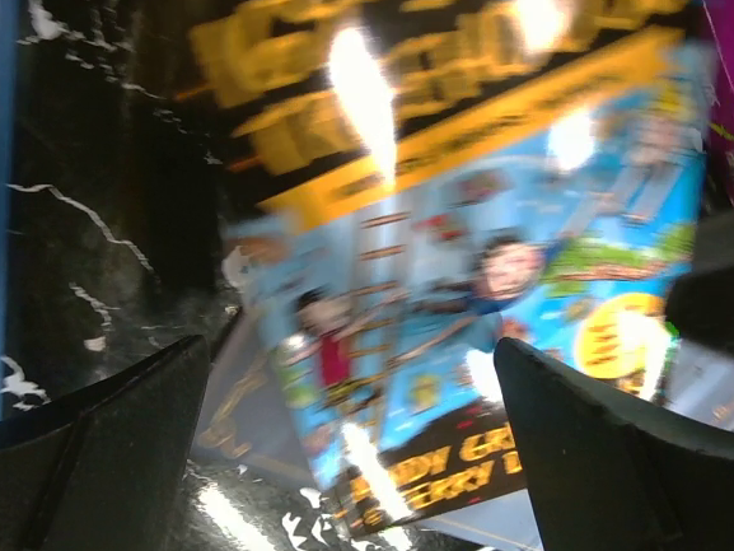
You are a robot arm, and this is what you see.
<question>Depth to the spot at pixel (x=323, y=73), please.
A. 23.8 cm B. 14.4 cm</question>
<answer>B. 14.4 cm</answer>
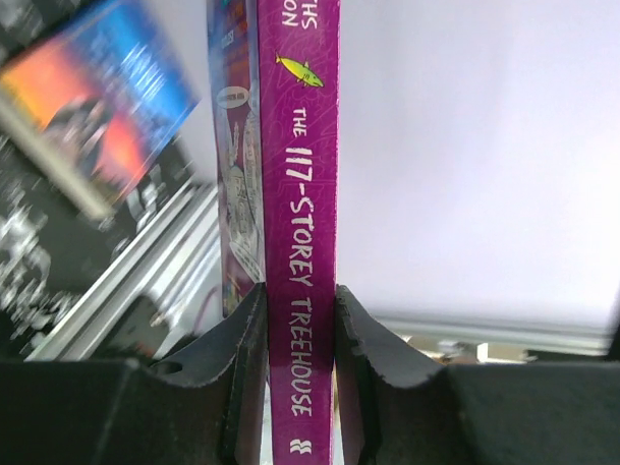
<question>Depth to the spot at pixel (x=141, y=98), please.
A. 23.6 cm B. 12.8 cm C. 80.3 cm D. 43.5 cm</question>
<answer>D. 43.5 cm</answer>
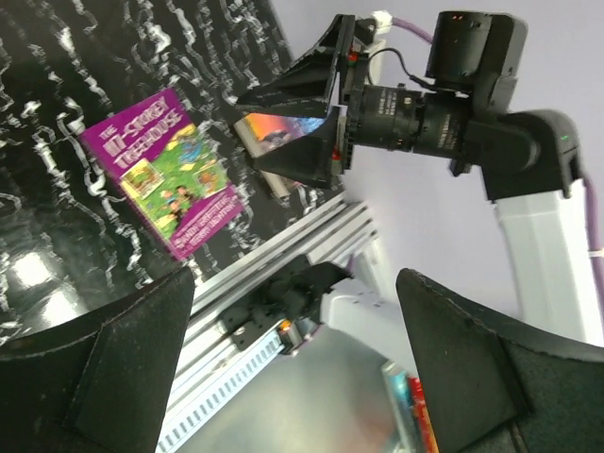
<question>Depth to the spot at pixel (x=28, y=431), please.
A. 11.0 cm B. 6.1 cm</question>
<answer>B. 6.1 cm</answer>
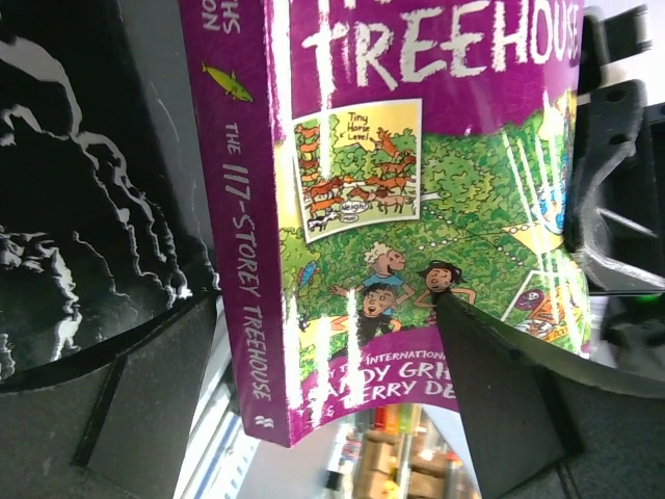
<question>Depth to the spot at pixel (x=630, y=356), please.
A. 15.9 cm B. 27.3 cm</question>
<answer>B. 27.3 cm</answer>
